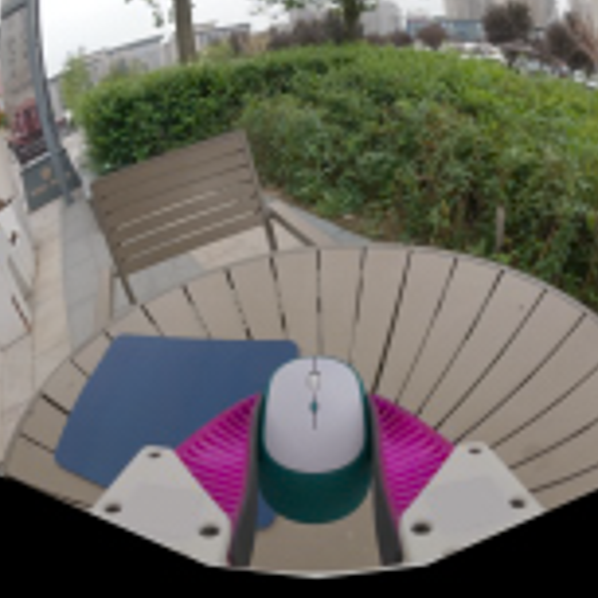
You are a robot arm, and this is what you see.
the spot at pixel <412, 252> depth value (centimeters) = 48.6
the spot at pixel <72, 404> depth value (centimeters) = 33.3
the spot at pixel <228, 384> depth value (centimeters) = 34.5
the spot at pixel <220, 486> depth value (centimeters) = 8.7
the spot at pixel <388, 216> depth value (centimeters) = 186.7
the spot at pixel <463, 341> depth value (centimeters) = 34.6
